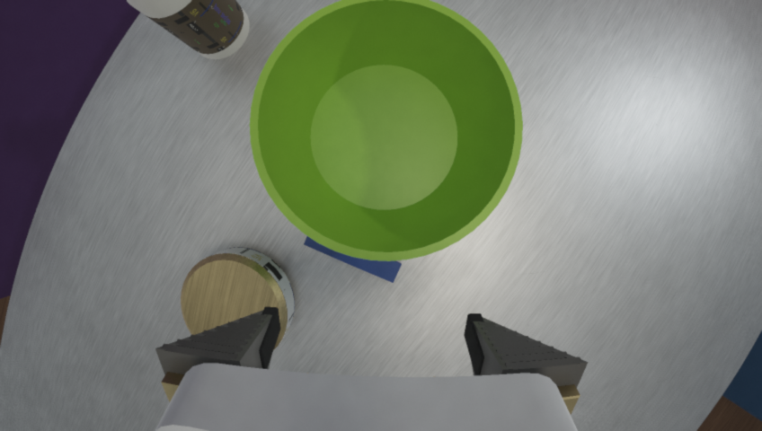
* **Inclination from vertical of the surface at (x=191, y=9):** 0°
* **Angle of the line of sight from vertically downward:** 5°
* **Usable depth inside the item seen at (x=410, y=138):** 73 mm
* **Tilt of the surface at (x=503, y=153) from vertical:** 6°
